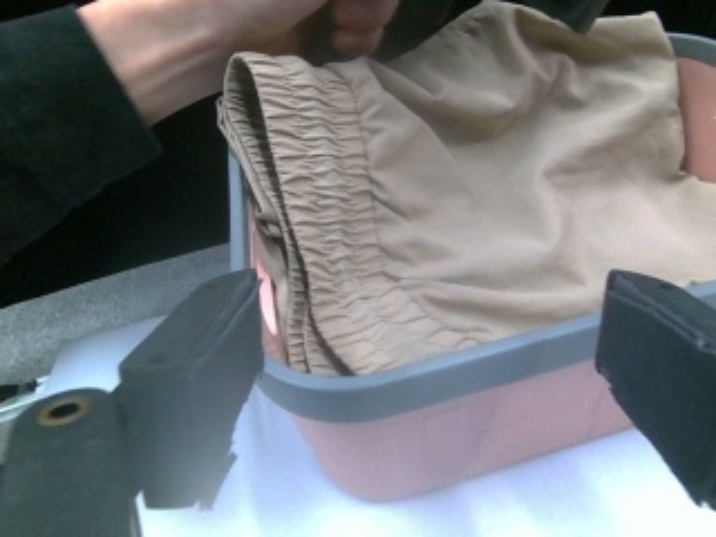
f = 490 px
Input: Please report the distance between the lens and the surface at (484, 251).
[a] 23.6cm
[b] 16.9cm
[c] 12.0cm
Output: a
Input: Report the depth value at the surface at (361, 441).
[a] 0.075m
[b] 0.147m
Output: b
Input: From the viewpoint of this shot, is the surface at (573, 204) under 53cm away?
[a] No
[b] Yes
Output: b
